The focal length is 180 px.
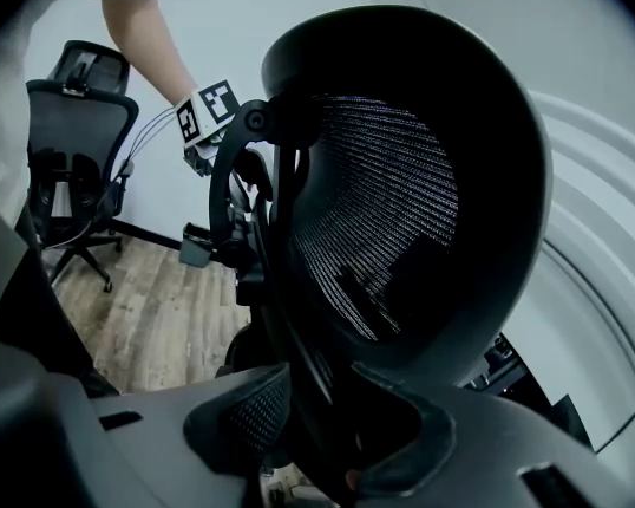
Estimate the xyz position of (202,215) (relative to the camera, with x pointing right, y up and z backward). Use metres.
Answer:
(-0.894, 0.315, -1.261)

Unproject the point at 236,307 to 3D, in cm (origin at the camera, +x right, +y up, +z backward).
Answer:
(-63.4, -40.8, -128.1)

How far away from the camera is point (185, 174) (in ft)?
3.418

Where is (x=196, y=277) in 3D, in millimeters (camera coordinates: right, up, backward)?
(-958, -162, -1253)

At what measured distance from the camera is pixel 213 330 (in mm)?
1010

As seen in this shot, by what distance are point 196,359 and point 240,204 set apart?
102.0 centimetres

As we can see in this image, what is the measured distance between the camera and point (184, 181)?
106.6 centimetres

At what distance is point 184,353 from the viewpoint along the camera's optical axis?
77.5cm

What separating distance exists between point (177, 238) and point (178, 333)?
0.811 m

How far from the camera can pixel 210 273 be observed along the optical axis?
1376 millimetres

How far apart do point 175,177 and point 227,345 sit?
1.195 meters

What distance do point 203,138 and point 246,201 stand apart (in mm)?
109

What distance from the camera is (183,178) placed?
1054 mm

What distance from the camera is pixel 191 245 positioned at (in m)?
1.197

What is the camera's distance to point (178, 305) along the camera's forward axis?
3.208 ft

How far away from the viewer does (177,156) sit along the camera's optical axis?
3.131 ft
